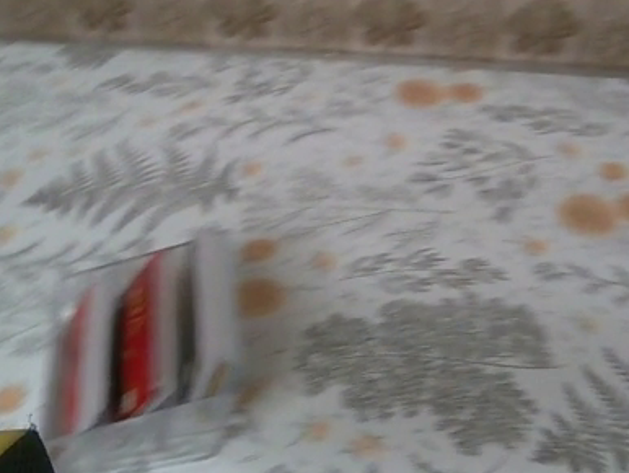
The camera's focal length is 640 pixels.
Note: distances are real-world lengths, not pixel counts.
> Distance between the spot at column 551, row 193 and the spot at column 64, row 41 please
My estimate is 47.4 cm.
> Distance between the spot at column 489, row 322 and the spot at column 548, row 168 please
My estimate is 15.3 cm.
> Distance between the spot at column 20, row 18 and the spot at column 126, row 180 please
My estimate is 27.5 cm.
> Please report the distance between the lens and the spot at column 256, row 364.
I'd estimate 38.8 cm.
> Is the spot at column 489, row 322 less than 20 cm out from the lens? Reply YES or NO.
NO
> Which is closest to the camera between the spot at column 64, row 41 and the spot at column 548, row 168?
The spot at column 548, row 168 is nearer.
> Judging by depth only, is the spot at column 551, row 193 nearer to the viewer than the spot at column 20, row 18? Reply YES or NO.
YES
